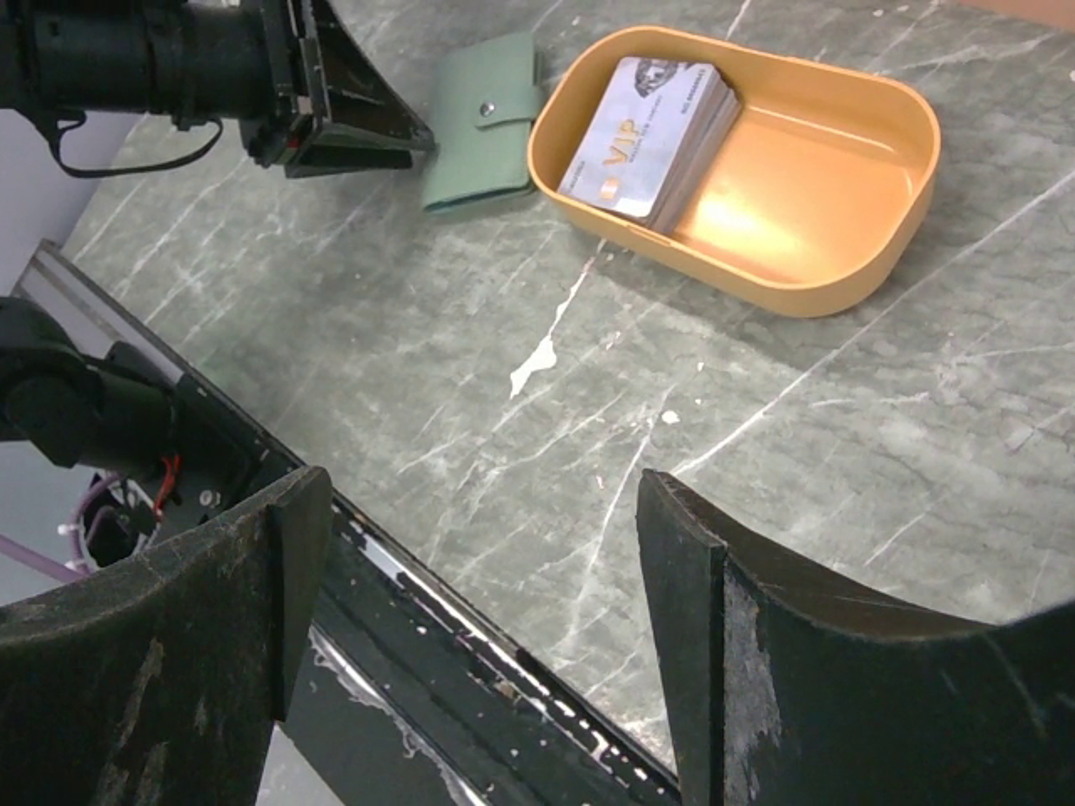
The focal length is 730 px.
The cards sits 365 mm from the camera.
Side to side, the width of the cards is about 65 mm.
